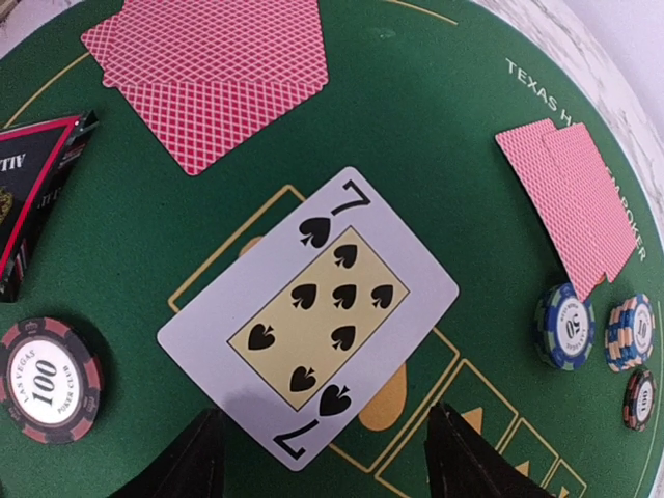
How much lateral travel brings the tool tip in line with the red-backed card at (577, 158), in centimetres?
right by 14.7 cm

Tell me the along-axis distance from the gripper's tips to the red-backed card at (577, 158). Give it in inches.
4.4 in

